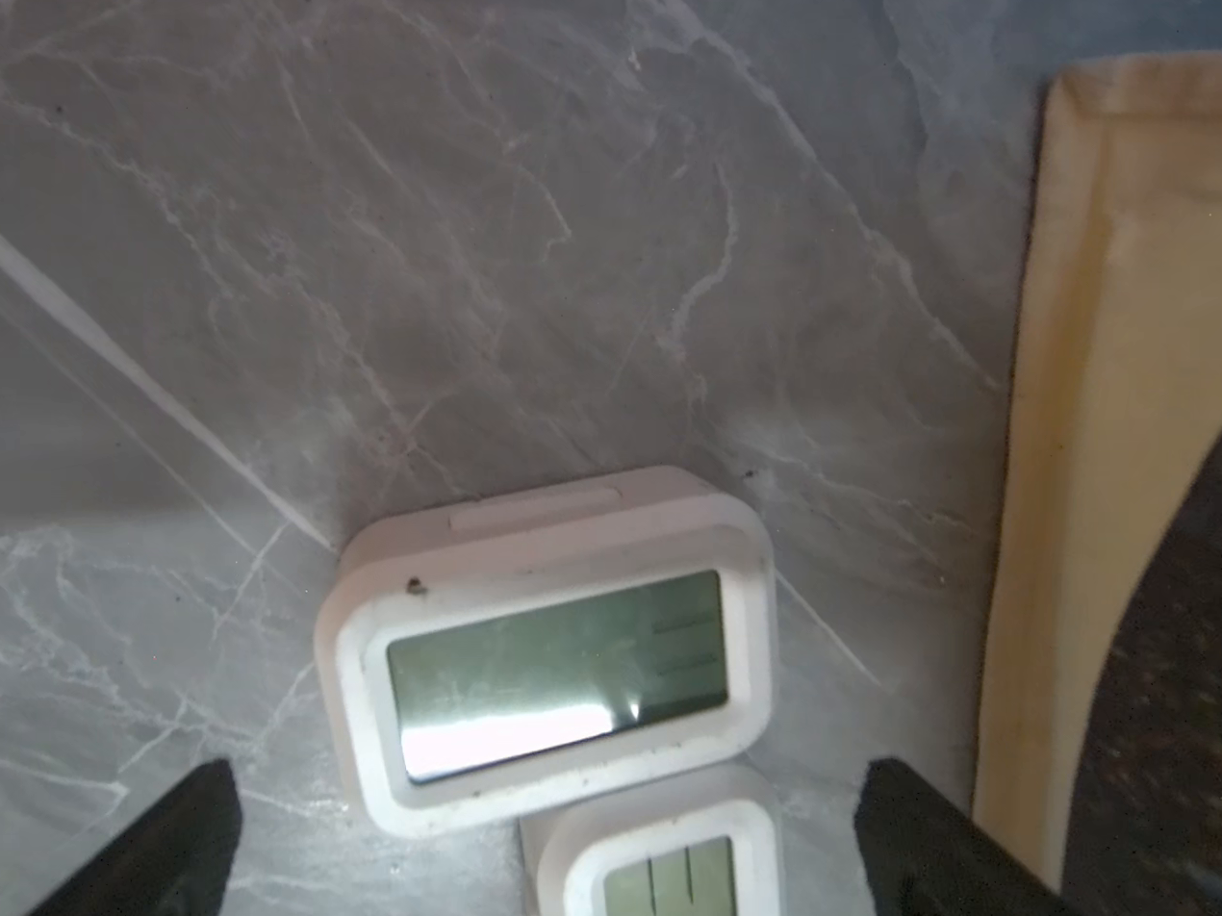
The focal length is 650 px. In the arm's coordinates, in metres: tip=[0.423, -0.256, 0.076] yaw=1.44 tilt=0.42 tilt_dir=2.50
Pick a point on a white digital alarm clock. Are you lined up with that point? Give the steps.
White digital alarm clock: pixel (547, 656)
Going straight down, the gripper lands at: (525, 699)
Error right in the image ≈ 0.004 m
Error up in the image ≈ 0.009 m
Image right, in the arm's axes = (cos(yaw), sin(yaw)) = (cos(1.44), sin(1.44)) = (0.130, 0.991)
Image up, in the arm's axes = (-sin(yaw), cos(yaw)) = (-0.991, 0.130)
Move = error right × image right + error up × image up = 0.004 × (0.130, 0.991) + 0.009 × (-0.991, 0.130) = (-0.008, 0.005) m
Goal = tip + move = (0.423, -0.256) + (-0.008, 0.005) = (0.415, -0.251) m
Length of the move = √((-0.008)² + 0.005²) = 0.009 m
Lined up (within 0.02 m)? 0.009 < 0.02, so yes
